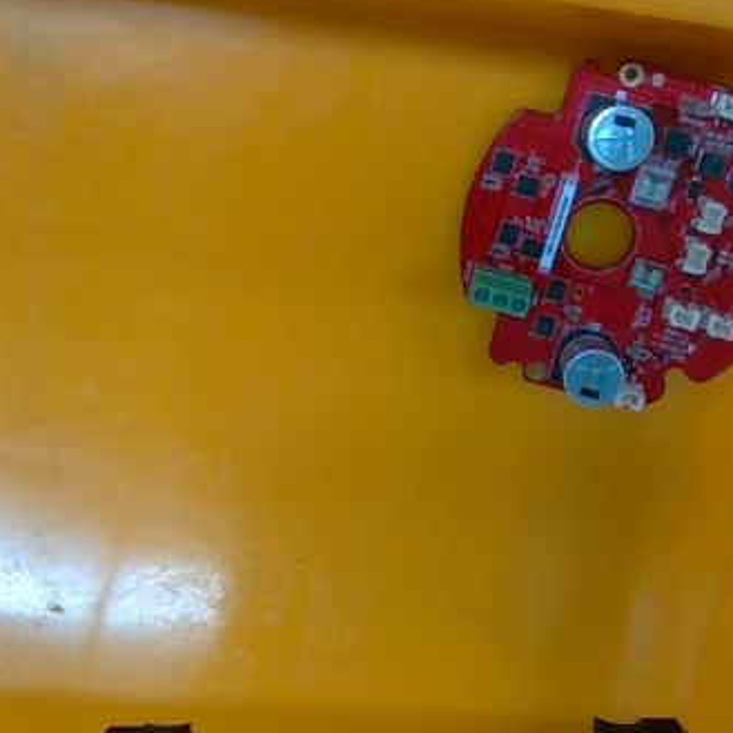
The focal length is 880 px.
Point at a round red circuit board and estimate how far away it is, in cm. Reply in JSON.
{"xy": [711, 252], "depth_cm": 23.0}
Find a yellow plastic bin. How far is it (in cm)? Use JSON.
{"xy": [188, 119], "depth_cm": 22.6}
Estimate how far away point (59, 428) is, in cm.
25.3
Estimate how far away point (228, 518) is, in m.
0.268
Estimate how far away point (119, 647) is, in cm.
28.1
